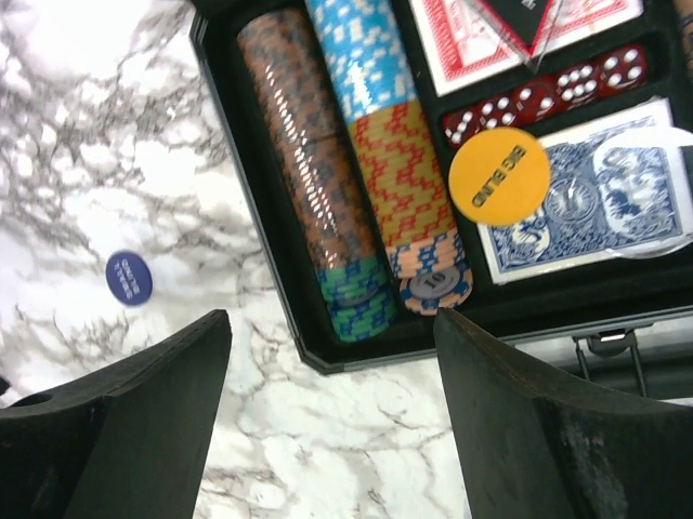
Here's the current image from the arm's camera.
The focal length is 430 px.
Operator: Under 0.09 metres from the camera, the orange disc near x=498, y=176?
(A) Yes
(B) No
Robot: B
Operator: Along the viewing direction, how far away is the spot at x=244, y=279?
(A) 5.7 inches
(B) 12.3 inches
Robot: B
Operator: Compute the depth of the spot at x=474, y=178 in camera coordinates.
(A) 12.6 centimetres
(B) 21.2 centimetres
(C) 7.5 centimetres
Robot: B
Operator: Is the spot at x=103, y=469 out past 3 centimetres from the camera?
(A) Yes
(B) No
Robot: A
